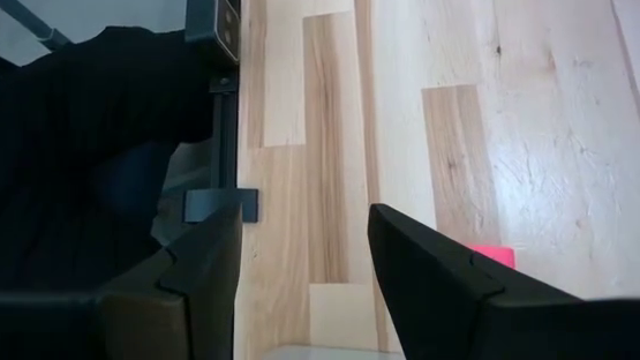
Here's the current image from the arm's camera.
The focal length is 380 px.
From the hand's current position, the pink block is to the right.
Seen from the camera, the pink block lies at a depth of 212 millimetres.
